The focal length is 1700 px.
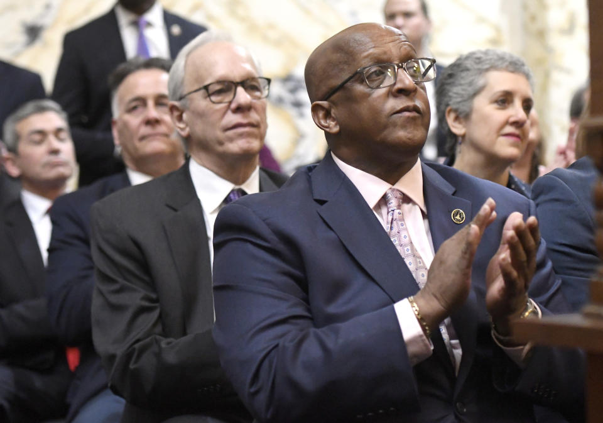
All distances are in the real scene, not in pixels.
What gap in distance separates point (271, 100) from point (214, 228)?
6.09m

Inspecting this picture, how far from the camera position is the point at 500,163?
6.16m

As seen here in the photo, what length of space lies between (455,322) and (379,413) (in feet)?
1.14

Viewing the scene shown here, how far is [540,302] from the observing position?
3.98 metres

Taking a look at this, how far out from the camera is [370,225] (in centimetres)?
394

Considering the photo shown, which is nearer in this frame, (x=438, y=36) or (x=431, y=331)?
(x=431, y=331)

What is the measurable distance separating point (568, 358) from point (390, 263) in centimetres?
46

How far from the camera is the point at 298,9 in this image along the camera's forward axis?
409 inches

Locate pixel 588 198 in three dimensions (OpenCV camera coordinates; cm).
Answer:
(75, -3, 447)

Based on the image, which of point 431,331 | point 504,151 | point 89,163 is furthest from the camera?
point 89,163

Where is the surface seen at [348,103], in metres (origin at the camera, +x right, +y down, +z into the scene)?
(0.12, -0.26, 4.12)

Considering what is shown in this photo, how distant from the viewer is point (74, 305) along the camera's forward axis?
571cm

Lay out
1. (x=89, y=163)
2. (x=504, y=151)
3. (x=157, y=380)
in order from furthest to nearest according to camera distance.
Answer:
(x=89, y=163), (x=504, y=151), (x=157, y=380)

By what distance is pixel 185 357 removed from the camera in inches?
181

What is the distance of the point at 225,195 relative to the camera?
556cm

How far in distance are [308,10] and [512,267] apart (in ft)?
23.3

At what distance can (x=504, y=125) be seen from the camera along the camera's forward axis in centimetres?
617

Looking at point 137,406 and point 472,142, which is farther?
point 472,142

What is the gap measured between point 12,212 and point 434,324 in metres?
4.01

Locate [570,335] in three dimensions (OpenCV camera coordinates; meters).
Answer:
(0.41, 0.19, 2.58)

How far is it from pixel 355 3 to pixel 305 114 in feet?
2.79

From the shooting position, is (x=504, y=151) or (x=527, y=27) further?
(x=527, y=27)

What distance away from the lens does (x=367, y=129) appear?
406 cm
